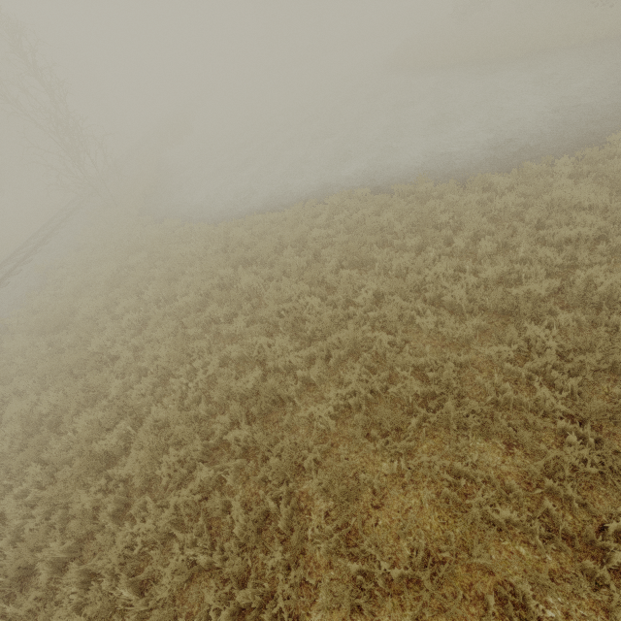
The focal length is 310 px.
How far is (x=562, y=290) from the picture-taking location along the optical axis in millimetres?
6105

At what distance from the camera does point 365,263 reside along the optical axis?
8352 mm

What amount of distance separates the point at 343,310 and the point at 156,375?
4.79 m

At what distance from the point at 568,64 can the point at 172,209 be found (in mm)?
21244

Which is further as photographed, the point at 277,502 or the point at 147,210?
the point at 147,210

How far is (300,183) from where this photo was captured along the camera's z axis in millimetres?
14391

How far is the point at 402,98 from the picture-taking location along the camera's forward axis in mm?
19641

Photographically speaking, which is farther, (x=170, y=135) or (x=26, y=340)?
(x=170, y=135)

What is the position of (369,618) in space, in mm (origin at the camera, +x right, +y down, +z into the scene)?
(699, 3668, 3697)

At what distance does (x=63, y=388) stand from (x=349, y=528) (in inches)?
318

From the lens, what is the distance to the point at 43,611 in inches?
175

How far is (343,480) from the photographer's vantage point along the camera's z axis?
4844mm

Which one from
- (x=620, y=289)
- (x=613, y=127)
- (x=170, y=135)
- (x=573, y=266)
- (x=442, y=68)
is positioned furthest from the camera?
(x=170, y=135)

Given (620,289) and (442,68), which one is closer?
(620,289)

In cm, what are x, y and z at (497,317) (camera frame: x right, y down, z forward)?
(367, 14, 611)

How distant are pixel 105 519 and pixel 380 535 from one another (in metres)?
4.51

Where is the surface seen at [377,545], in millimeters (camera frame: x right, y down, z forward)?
(891, 3108, 4102)

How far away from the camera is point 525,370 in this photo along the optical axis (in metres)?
5.14

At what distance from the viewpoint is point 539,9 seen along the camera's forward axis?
23172 millimetres

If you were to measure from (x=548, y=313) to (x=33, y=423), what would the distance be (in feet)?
38.2

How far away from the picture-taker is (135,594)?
4395 millimetres

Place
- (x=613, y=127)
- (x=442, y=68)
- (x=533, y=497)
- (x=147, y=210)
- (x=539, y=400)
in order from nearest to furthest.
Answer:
(x=533, y=497)
(x=539, y=400)
(x=613, y=127)
(x=147, y=210)
(x=442, y=68)
